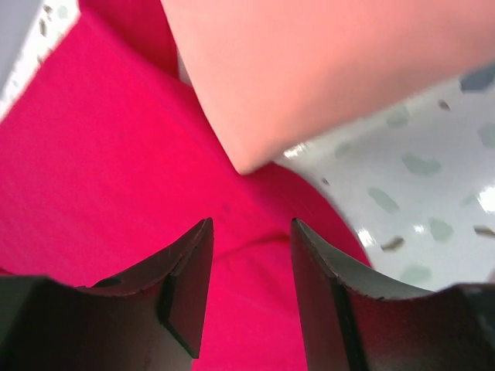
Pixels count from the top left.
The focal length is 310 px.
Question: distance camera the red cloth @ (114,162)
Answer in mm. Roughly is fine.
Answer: 278

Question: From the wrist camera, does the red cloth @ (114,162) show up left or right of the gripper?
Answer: left

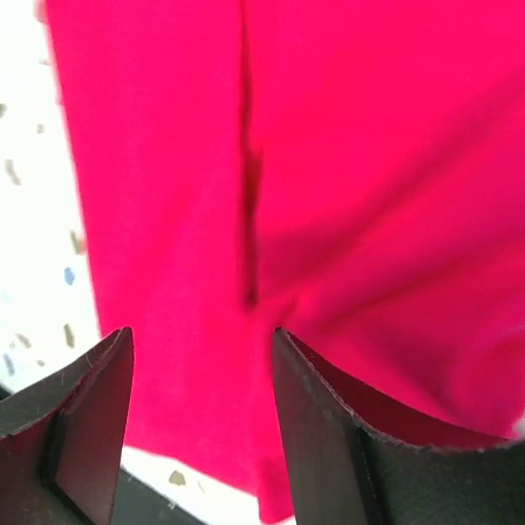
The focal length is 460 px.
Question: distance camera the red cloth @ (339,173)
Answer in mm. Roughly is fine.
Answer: 157

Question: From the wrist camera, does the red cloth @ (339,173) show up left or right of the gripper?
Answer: right

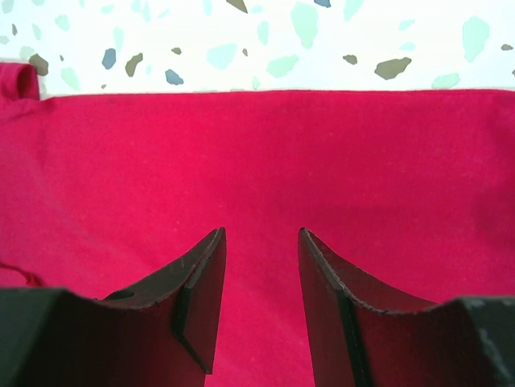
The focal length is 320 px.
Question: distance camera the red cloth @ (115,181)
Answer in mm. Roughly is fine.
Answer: 249

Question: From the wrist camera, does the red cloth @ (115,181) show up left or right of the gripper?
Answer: left

